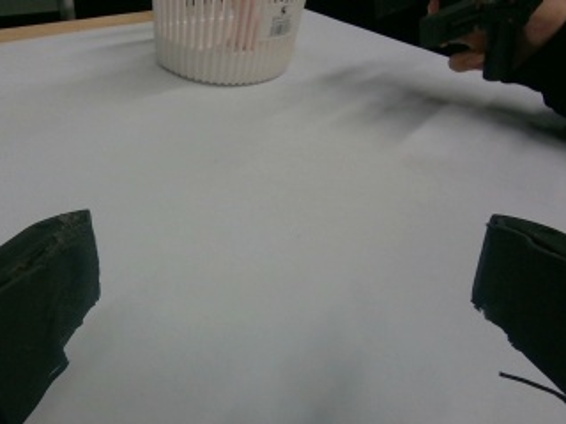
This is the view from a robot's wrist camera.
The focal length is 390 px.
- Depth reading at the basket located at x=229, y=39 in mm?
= 333
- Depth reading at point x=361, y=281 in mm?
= 208
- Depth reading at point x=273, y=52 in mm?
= 368
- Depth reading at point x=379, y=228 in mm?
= 245
